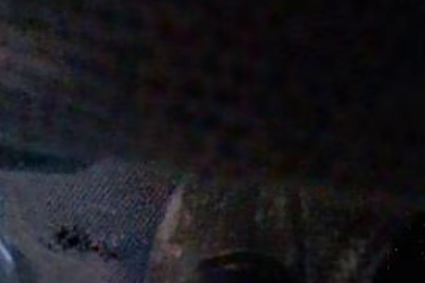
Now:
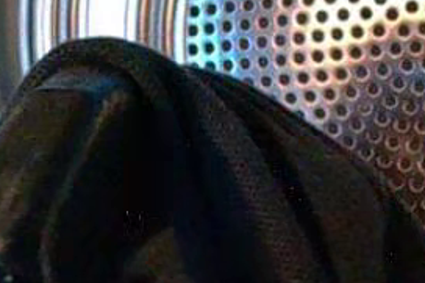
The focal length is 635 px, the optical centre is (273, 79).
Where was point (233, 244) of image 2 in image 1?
moved
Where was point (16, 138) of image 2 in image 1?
on the gripper
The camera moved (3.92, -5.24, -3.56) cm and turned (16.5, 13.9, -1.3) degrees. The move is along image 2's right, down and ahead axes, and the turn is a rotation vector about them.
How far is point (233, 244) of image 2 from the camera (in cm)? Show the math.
In image 1: it moved, so can't triangulate
Depth by eye ≈ 9.4 cm
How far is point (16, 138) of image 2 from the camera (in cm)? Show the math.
In image 1: it moves with the camera, so can't triangulate
Depth by eye ≈ 6.7 cm
